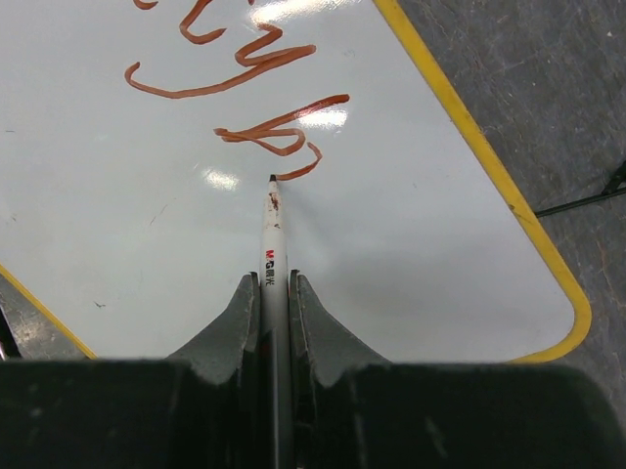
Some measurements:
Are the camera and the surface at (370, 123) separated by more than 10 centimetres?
Yes
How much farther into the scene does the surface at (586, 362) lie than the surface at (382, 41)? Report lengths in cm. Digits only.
30.2
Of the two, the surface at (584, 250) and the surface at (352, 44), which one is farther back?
surface at (584, 250)
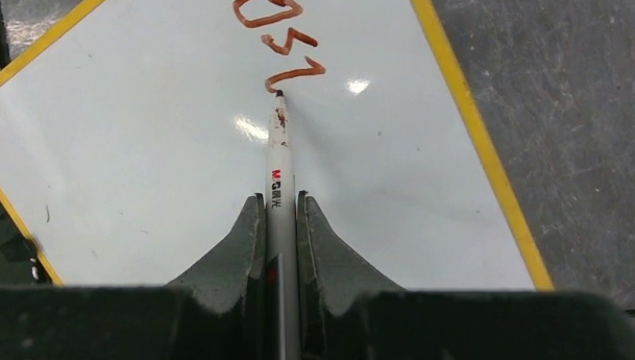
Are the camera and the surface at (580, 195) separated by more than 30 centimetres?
Yes
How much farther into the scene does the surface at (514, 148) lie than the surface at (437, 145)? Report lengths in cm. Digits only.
24.5
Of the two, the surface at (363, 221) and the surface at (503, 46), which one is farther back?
surface at (503, 46)
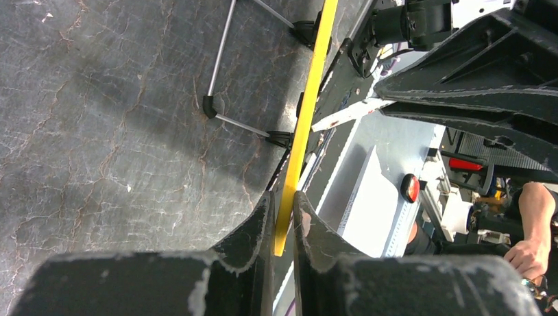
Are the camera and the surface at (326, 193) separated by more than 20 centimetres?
Yes
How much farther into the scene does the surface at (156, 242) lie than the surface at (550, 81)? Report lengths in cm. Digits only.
16.6
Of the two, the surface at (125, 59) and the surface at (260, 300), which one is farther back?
surface at (125, 59)
